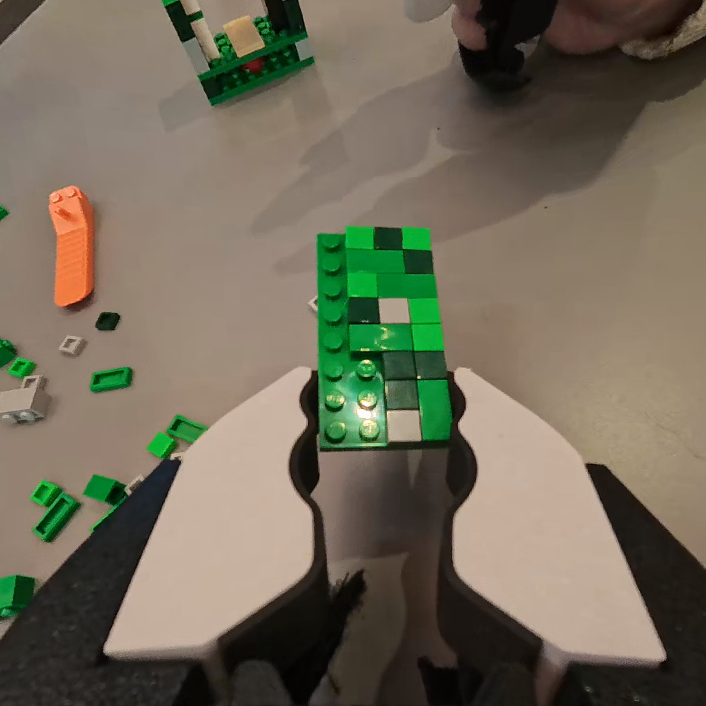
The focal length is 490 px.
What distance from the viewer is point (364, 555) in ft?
0.476

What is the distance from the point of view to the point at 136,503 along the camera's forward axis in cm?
8.3

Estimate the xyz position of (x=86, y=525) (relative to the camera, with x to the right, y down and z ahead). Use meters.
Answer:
(-0.093, 0.063, 0.171)

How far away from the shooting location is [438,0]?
185 mm

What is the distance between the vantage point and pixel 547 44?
26.7cm

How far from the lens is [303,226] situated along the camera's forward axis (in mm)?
232

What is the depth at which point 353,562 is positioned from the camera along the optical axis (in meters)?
0.145

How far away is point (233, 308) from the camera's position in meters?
0.214

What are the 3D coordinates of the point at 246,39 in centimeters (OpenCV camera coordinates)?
(-5.6, -16.5, 29.2)

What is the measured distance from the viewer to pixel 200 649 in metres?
0.059

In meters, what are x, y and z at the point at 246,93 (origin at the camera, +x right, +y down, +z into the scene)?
(-0.059, -0.143, 0.301)

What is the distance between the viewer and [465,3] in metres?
0.222
